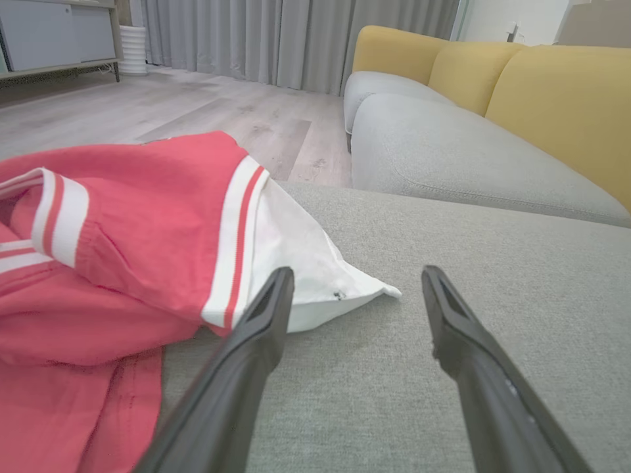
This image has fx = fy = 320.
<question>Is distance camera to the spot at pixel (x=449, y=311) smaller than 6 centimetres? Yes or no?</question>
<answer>No</answer>
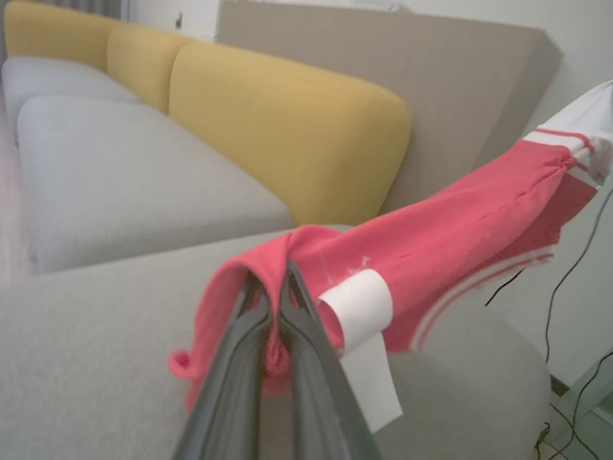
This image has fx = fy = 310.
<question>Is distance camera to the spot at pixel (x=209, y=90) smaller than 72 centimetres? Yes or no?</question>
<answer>No</answer>
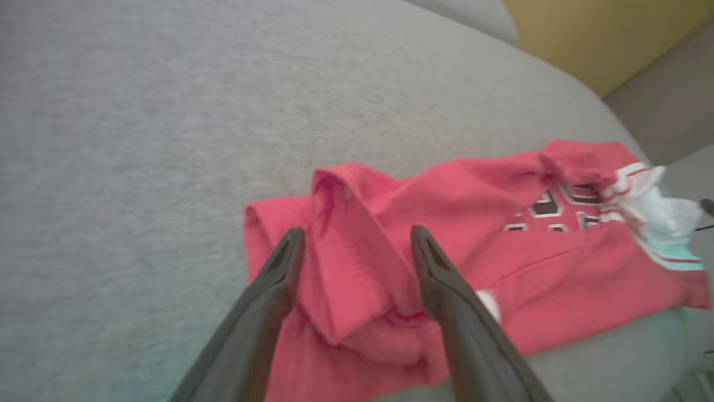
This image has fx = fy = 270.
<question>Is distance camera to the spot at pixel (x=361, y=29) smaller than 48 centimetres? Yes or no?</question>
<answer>Yes</answer>
